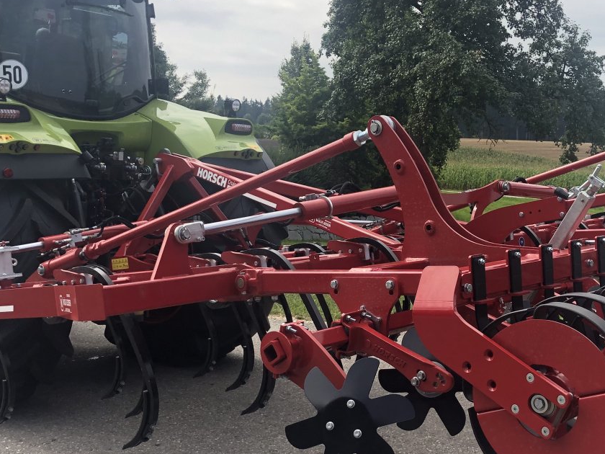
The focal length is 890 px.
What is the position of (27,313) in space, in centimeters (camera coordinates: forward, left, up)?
(408, 121, -39)

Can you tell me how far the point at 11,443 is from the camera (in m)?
4.46

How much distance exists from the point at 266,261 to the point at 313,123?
22158 mm

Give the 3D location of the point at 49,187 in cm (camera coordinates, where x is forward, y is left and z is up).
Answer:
(489, 133, 21)

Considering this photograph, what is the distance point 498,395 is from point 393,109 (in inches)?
718

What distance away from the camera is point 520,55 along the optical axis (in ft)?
67.6

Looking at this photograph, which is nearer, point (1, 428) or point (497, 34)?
point (1, 428)

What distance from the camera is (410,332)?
320 centimetres

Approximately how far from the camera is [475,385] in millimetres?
2695

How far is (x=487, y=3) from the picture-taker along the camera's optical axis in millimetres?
19870

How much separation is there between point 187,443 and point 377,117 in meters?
2.02

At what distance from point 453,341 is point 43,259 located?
2697 millimetres

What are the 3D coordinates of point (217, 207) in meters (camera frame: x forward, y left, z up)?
(4.81, 0.45, 0.10)

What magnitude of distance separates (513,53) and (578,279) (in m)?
18.3

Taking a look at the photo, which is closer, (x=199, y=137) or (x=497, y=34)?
(x=199, y=137)

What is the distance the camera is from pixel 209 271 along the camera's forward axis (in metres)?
3.83

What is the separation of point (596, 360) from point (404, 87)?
58.3 feet

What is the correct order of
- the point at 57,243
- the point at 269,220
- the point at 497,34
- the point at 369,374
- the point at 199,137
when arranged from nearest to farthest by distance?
the point at 369,374 < the point at 269,220 < the point at 57,243 < the point at 199,137 < the point at 497,34

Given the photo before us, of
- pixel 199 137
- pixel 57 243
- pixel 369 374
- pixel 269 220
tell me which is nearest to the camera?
pixel 369 374

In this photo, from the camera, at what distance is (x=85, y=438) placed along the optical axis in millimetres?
4502

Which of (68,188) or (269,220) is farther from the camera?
(68,188)

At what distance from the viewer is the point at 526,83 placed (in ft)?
66.7

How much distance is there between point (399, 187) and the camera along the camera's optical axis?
326cm
